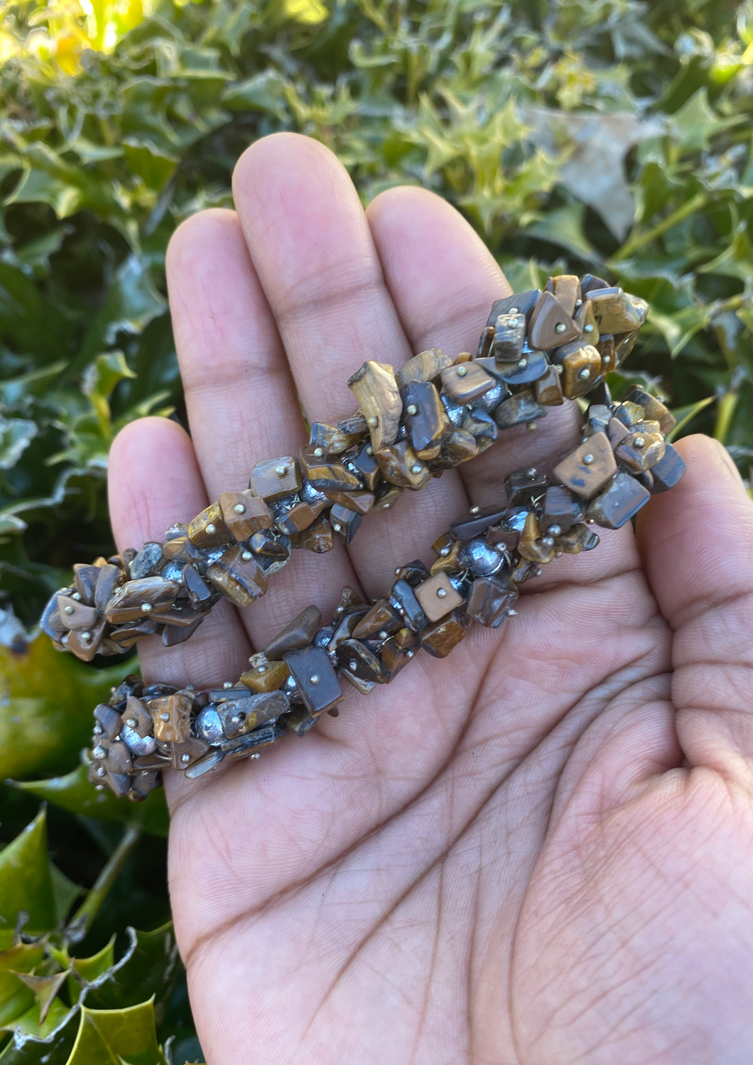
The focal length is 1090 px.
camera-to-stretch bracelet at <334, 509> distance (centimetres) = 19.9
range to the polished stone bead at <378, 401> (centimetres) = 19.1
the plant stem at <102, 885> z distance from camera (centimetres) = 21.1
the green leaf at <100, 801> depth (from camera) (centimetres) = 21.2
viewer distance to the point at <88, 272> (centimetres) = 27.5
